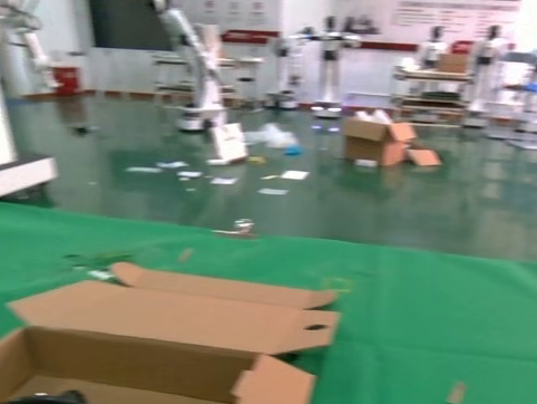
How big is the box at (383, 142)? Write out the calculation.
Real size: about 58.7 cm
Edges: (345, 139), (406, 145)
Size in the image = sqrt((406 - 345)^2 + (145 - 139)^2) = 61 px
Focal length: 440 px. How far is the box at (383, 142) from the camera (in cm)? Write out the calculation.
Depth = focal length * real size / size in the image = 440 * 58.7 / 61 = 423.4 cm
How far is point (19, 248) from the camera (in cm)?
65.5
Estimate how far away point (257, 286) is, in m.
0.597
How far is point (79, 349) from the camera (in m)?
0.398
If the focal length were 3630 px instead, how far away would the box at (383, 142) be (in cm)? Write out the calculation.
Depth = focal length * real size / size in the image = 3630 * 58.7 / 61 = 3493.1 cm
